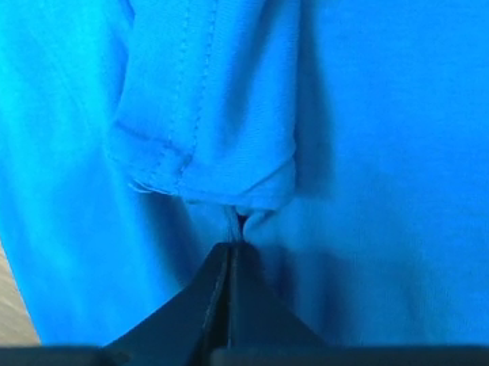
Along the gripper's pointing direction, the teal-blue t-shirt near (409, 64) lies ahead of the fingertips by 0.7 centimetres.
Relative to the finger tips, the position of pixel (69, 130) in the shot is higher.
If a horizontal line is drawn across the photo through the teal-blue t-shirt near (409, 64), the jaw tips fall below it.
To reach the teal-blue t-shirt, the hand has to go right.
